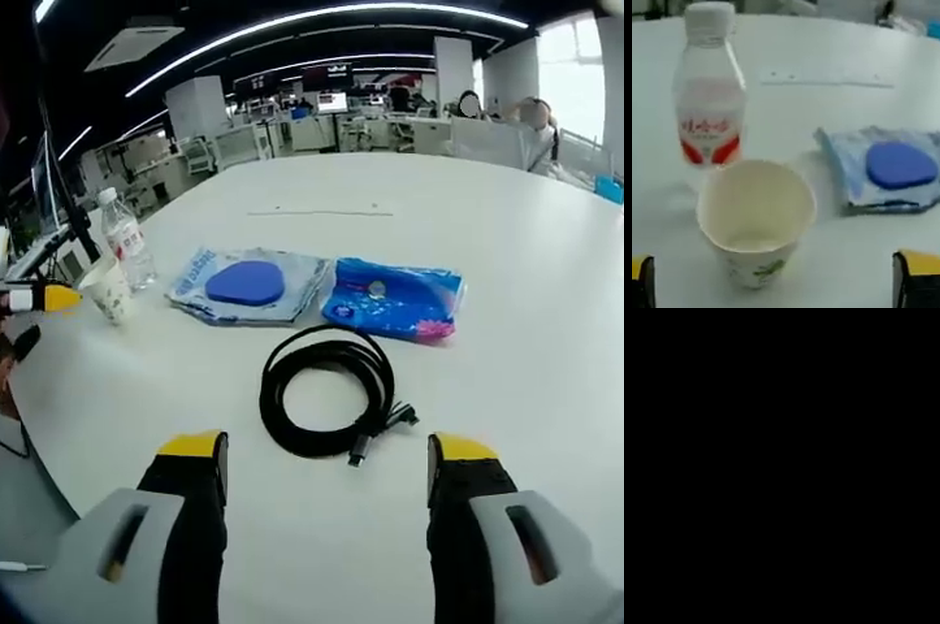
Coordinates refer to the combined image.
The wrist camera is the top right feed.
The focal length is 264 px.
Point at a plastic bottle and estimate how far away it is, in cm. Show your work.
Pixel: (709, 95)
Edge pixels: (673, 84), (744, 84)
Apparent size = 744 - 673 = 71 px
True size ~ 4.8 cm
Depth = focal length * true size / apparent size = 264 * 4.8 / 71 = 17.8 cm
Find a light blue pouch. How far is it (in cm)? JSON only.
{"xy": [864, 182], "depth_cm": 27.0}
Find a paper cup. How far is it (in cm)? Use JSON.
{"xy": [756, 218], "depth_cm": 20.6}
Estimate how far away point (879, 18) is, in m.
1.670
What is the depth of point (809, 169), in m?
0.295
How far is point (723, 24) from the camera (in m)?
0.149
